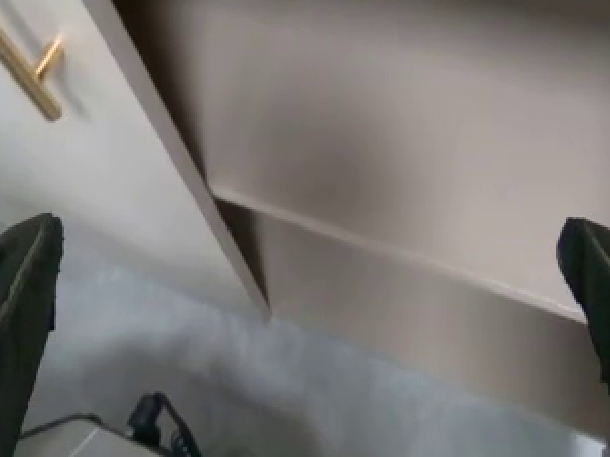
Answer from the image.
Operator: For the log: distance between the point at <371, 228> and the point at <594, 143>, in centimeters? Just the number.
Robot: 18.0
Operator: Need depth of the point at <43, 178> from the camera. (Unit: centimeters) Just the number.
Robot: 58.6
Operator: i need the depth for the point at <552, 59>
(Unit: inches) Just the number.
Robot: 21.7
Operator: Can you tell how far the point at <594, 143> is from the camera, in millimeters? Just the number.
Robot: 513
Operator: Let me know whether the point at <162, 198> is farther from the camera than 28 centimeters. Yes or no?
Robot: Yes.
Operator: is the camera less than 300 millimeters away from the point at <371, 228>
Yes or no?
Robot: No.
